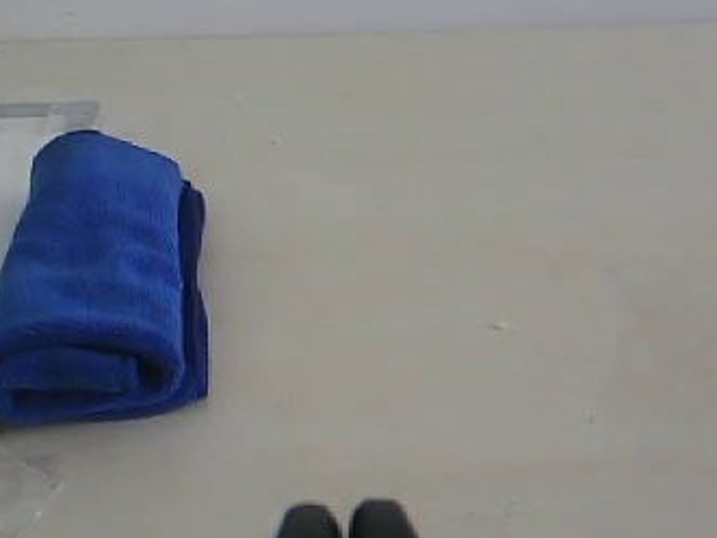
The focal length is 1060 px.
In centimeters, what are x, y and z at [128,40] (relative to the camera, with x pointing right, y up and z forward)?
(-14.5, 14.5, 68.1)

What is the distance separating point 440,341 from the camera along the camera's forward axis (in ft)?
1.370

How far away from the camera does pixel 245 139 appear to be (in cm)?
56.4

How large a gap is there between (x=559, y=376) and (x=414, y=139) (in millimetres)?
198

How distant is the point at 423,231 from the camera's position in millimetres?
486

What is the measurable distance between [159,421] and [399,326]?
0.104m

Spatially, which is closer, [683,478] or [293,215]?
[683,478]

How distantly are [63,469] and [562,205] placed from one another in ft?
0.845

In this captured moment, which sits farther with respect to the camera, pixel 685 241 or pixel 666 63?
pixel 666 63

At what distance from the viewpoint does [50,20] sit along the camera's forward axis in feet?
2.229

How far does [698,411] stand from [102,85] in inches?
15.53

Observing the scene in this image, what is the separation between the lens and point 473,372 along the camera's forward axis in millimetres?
403

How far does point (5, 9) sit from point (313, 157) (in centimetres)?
25.8

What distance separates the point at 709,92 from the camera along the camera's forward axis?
59.5 centimetres

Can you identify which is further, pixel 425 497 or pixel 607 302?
pixel 607 302

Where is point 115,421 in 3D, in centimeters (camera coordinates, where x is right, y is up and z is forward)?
(-8.8, -5.5, 38.5)

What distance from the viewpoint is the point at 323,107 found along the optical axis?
23.35 inches

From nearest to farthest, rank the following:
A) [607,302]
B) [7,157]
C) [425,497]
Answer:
[425,497], [607,302], [7,157]

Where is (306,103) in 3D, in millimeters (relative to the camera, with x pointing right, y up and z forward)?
(-29, 93, 599)

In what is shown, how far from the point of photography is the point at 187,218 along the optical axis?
46.2 cm

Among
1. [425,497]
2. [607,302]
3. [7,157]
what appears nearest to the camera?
[425,497]

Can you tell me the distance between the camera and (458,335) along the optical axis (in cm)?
42.1

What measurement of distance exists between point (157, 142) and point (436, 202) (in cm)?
15.9
